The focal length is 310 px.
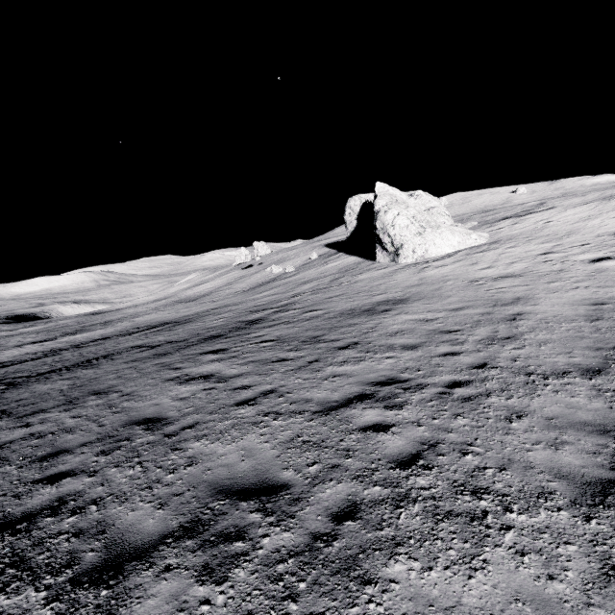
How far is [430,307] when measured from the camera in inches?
527

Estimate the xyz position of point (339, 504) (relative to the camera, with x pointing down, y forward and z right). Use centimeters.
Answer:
(256, 400, 42)

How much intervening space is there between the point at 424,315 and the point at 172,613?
11573mm

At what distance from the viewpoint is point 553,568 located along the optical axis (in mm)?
2941

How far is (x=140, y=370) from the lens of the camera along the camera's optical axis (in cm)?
1216

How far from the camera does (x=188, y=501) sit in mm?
4434

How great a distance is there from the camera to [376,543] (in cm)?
338

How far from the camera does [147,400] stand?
342 inches

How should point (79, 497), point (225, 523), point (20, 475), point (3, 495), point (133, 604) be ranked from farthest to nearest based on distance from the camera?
point (20, 475), point (3, 495), point (79, 497), point (225, 523), point (133, 604)

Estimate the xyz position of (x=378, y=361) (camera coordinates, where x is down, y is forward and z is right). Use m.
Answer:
(1.55, 8.80, 2.02)

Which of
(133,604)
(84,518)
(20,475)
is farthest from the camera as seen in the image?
(20,475)

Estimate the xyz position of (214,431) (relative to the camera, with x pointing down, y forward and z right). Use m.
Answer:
(2.53, 6.25, -1.88)

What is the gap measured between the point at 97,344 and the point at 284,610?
28263 millimetres

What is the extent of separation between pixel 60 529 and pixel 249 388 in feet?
14.9

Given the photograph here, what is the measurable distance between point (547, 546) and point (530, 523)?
28 centimetres

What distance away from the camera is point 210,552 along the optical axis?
3.56 meters

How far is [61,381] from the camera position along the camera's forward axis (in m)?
13.0

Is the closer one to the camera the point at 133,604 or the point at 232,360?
the point at 133,604

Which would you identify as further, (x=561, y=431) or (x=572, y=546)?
(x=561, y=431)

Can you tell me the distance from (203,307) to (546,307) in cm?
3297

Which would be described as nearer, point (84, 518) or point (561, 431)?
point (84, 518)

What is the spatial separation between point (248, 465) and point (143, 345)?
53.2ft

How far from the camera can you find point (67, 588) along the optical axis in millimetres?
3352
